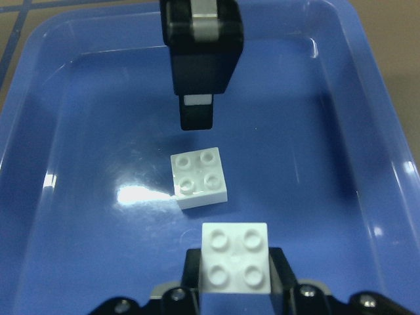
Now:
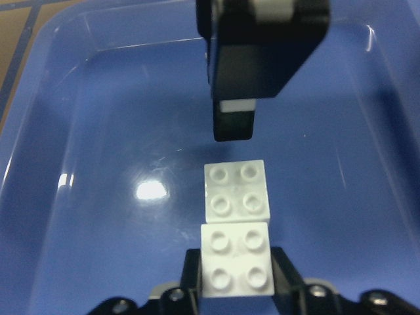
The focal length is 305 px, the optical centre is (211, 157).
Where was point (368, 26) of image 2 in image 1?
[311, 39]
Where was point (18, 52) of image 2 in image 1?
[7, 53]
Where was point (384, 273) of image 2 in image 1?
[312, 237]
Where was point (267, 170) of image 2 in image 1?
[223, 156]
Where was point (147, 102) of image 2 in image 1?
[124, 100]
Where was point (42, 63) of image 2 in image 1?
[32, 65]
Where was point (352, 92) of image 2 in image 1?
[297, 94]
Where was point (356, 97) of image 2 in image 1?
[299, 97]
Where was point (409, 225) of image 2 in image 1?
[334, 200]
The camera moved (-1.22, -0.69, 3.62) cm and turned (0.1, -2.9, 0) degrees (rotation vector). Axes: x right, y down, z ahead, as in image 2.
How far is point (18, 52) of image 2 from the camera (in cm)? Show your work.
In image 1: (7, 53)
Lens distortion: small
Corrected for the turn = (7, 53) rotated by (-0.1, 2.9, 0) degrees = (29, 57)
Shift in x = 29 - 18 = 11 px
Pixels from centre = 29 - 211 = -182 px
Depth = (focal length * move right - pixels from centre * move ahead) / shift = (305 * (-1.22) - (-182) * 3.62) / 11 = (-372.1 - (-658.84)) / 11 = 286.74 / 11 = 26.1 cm
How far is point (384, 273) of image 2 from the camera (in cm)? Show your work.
In image 1: (312, 237)
Lens distortion: small
Corrected for the turn = (312, 237) rotated by (-0.1, 2.9, 0) degrees = (329, 239)
Shift in x = 329 - 384 = -55 px
Pixels from centre = 329 - 211 = 118 px
Depth = (focal length * move right - pixels from centre * move ahead) / shift = (305 * (-1.22) - 118 * 3.62) / (-55) = (-372.1 - 427.16) / (-55) = -799.26 / (-55) = 14.5 cm
